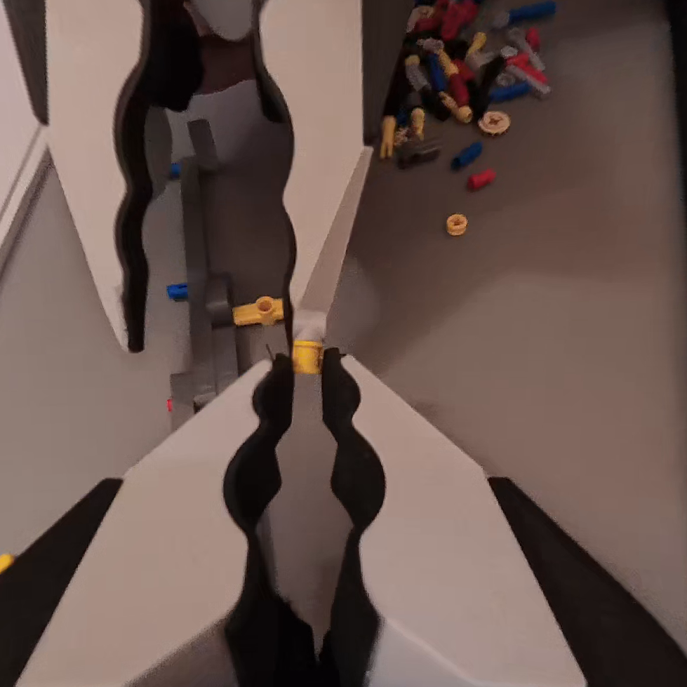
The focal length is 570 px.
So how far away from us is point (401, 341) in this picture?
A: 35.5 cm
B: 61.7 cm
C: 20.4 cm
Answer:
C
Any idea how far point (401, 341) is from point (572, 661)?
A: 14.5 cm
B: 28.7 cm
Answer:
A
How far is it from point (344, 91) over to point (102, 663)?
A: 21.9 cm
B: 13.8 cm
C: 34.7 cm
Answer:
B
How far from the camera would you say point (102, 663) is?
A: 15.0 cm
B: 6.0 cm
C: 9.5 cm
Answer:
B
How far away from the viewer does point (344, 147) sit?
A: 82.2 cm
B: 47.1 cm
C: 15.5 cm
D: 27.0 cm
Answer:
C
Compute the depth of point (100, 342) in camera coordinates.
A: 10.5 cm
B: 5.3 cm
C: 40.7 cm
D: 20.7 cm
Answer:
D
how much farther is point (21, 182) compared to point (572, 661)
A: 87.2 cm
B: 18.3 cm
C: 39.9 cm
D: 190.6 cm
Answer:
B
